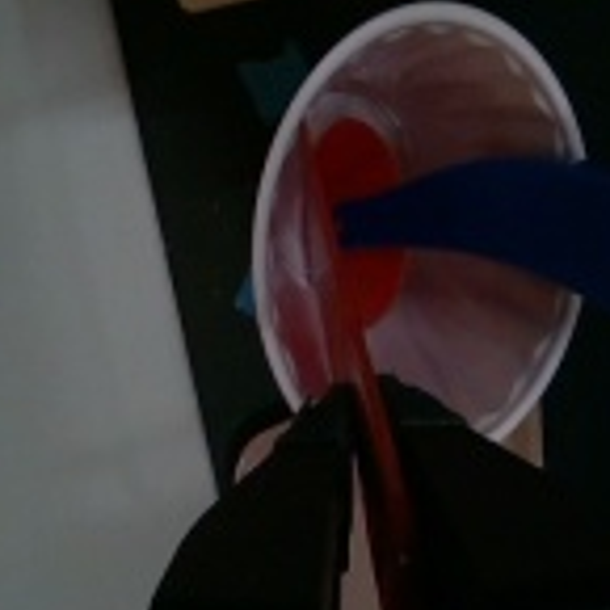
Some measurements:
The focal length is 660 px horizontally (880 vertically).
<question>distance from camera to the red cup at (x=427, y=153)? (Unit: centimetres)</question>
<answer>Seen from the camera, the red cup at (x=427, y=153) lies at a depth of 25.6 cm.</answer>
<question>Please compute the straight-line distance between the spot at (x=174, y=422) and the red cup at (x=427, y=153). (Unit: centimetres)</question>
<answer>The distance of the spot at (x=174, y=422) from the red cup at (x=427, y=153) is about 14.3 cm.</answer>
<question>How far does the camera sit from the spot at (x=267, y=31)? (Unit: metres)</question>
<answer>The spot at (x=267, y=31) has a depth from the camera of 0.278 m.</answer>
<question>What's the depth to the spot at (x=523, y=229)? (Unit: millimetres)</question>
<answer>The range from the camera to the spot at (x=523, y=229) is 199 mm.</answer>
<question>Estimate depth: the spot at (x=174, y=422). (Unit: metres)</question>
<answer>The distance from the camera to the spot at (x=174, y=422) is 0.301 m.</answer>
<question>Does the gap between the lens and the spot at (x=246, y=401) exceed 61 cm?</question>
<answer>no</answer>
